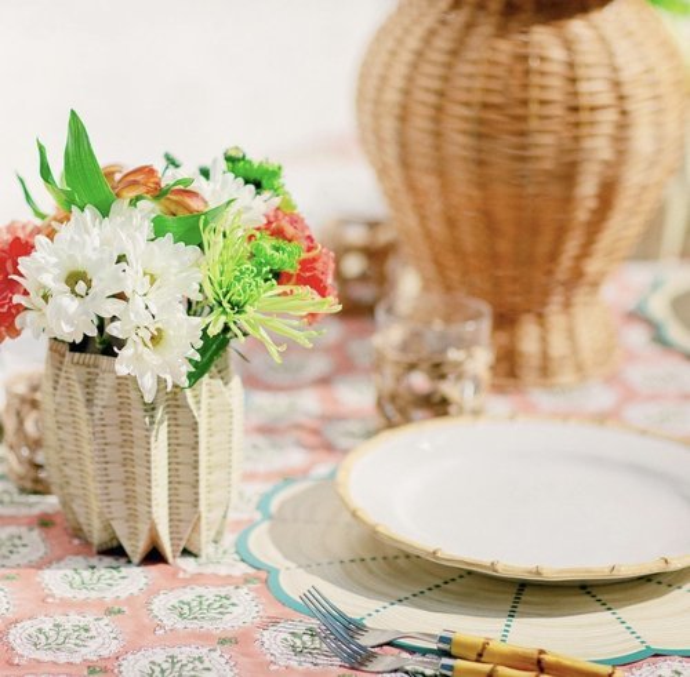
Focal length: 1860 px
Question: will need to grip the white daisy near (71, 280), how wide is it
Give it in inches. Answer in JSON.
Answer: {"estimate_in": 2.3}

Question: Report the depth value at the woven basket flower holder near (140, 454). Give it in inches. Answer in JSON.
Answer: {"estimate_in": 41.7}

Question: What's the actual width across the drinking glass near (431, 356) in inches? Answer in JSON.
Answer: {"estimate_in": 3.4}

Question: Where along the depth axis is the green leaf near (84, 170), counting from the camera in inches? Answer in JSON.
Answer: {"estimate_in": 40.1}

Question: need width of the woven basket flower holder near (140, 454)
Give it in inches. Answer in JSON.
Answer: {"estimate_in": 5.1}

